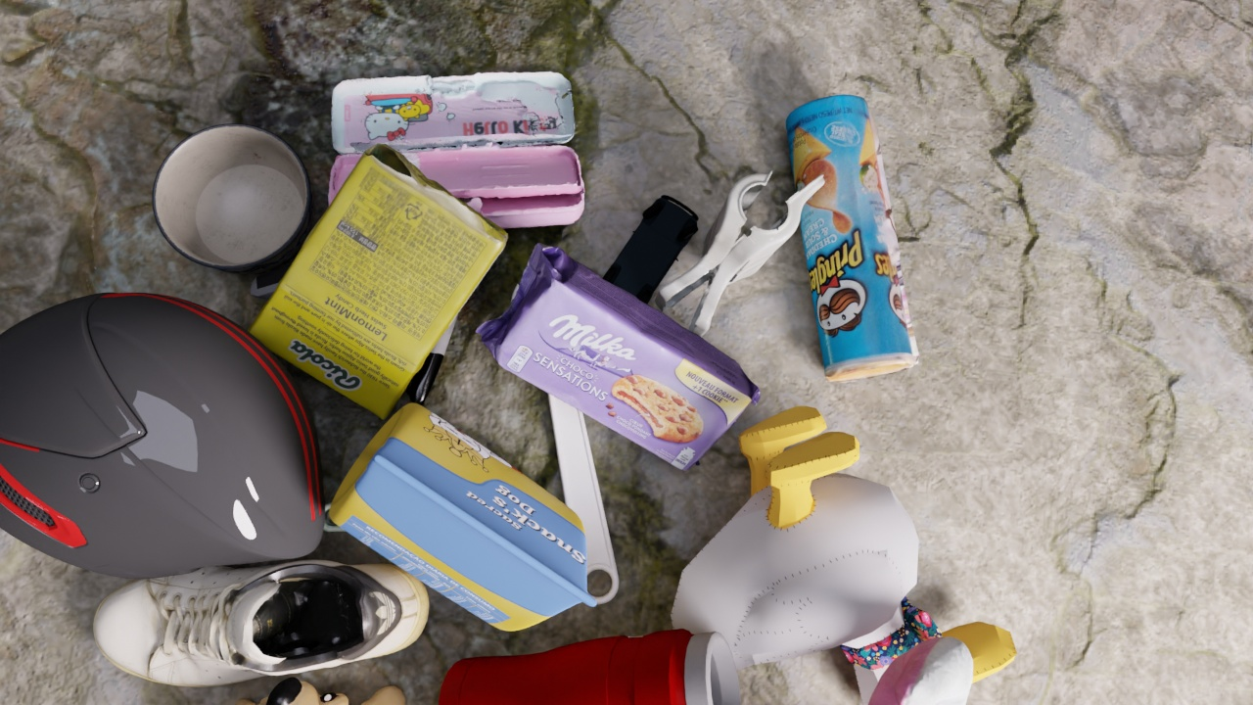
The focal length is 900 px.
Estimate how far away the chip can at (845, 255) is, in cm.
74.6
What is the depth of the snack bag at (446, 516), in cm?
60.0
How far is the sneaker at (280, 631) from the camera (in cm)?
63.1
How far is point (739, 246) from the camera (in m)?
0.66
